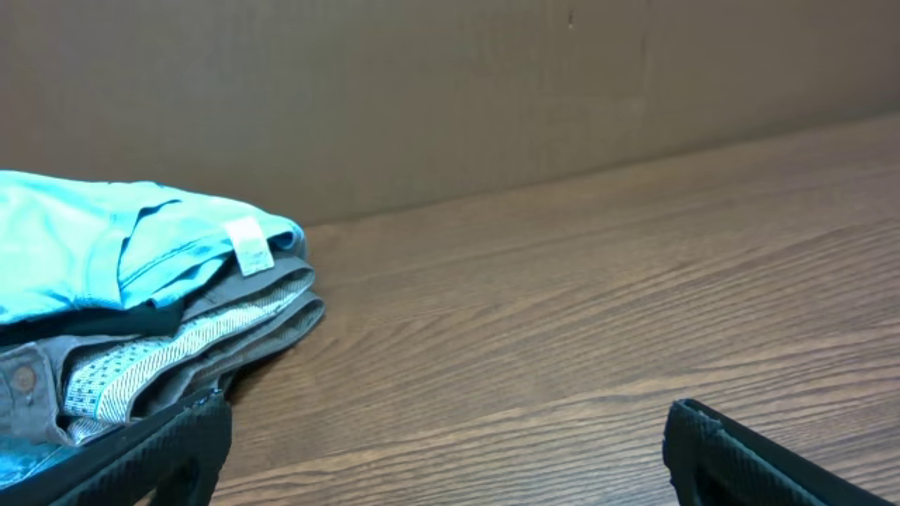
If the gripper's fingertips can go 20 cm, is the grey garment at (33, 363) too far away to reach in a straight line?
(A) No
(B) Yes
(B)
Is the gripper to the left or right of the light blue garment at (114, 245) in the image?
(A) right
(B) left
(A)
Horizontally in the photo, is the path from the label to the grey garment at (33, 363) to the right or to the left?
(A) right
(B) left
(B)
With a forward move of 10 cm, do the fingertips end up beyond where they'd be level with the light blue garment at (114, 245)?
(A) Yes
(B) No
(B)
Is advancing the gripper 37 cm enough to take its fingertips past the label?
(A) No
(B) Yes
(B)
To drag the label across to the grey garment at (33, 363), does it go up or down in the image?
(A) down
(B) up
(A)
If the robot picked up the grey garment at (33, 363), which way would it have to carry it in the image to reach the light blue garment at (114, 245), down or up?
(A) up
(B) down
(A)
